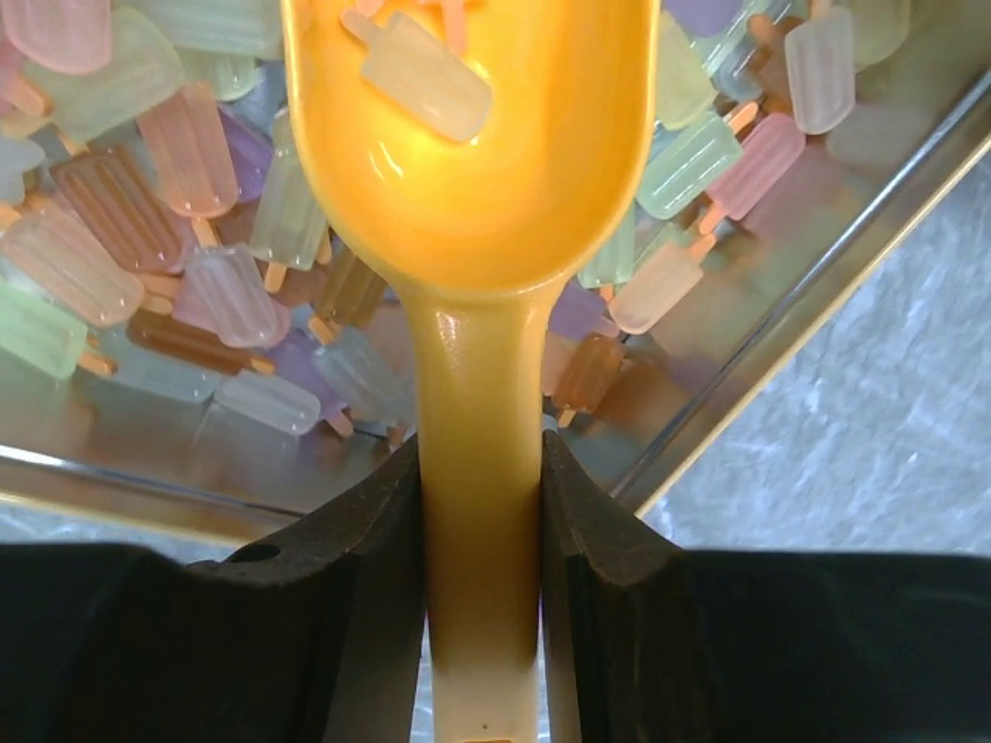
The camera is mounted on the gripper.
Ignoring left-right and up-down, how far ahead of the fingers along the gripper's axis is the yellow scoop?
0.005 metres.
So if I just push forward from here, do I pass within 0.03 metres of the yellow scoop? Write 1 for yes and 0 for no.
0
